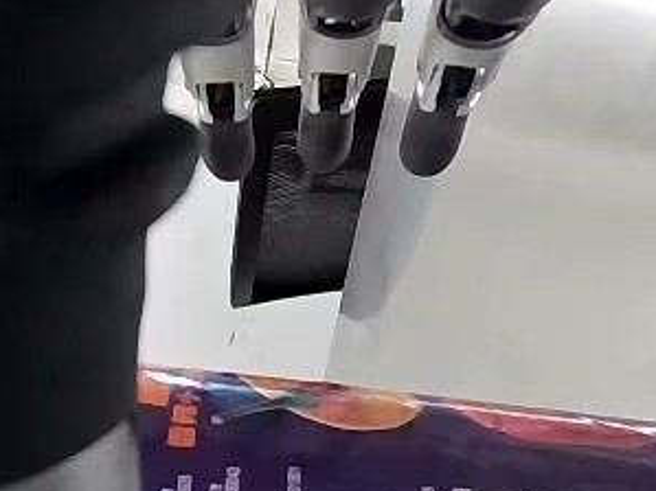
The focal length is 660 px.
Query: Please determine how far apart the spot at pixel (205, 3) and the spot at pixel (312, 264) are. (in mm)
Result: 720
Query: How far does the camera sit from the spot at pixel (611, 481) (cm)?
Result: 11.9
